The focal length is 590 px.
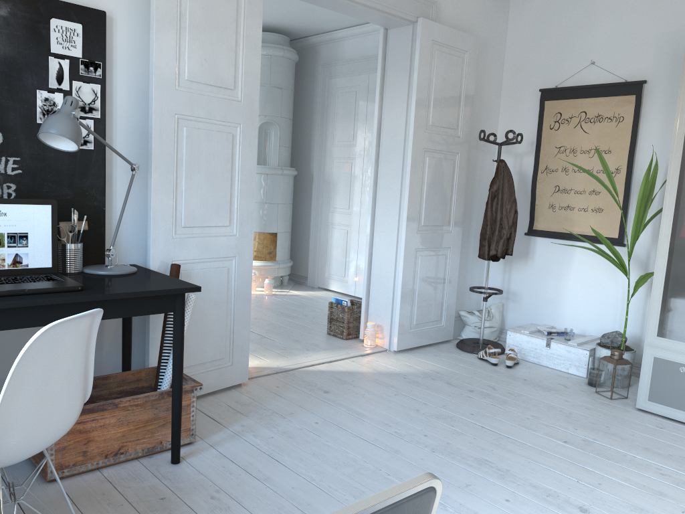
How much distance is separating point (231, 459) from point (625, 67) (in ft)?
12.0

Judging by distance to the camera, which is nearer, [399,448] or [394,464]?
[394,464]

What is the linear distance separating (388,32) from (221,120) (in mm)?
1789

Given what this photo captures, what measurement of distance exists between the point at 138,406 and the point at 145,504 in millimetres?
440

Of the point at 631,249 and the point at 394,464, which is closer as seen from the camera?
the point at 394,464

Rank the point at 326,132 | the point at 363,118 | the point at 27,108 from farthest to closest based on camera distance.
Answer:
the point at 326,132 → the point at 363,118 → the point at 27,108

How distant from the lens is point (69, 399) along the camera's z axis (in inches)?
65.0

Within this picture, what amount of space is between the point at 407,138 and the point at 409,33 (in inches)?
28.0

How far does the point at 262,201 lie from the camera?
639 cm

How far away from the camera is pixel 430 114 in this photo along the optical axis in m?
4.21

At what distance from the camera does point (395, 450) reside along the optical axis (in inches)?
108

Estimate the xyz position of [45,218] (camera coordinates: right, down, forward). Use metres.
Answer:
(-1.17, -0.19, 2.33)

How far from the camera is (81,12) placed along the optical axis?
2.61 m

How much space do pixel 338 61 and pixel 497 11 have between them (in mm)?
2111

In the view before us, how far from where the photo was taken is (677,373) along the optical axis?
3298 millimetres

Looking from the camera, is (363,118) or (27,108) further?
(363,118)

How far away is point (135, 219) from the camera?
297cm

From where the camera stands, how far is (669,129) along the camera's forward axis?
3.95 meters

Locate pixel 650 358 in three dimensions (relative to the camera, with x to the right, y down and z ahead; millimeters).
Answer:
(1764, 518, 3397)

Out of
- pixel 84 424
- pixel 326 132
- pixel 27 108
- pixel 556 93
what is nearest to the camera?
pixel 84 424

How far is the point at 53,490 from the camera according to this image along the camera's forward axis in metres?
2.23

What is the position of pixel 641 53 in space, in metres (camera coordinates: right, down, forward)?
(2.04, -1.47, 4.06)

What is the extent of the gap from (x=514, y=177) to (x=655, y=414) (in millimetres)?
2161
